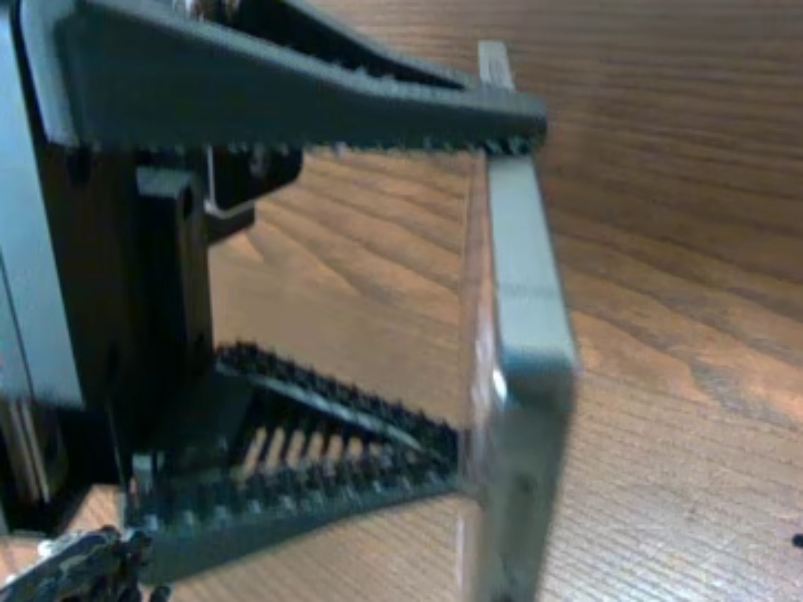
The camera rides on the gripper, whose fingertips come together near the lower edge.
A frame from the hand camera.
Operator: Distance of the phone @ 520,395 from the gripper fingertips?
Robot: Roughly 0.037 metres
